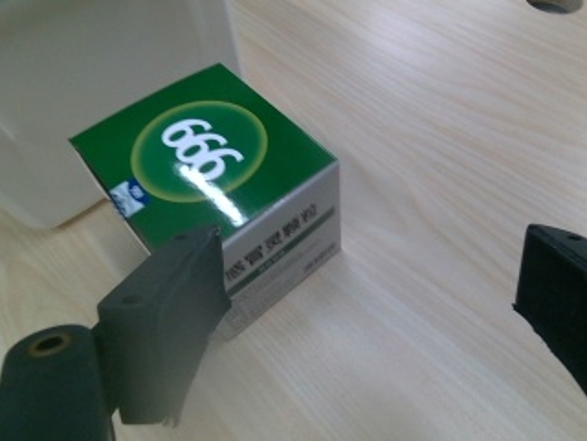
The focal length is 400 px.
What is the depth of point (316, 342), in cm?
19.3
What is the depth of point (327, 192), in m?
0.165
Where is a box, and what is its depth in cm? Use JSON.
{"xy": [199, 158], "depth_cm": 15.5}
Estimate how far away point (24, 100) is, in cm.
16.9
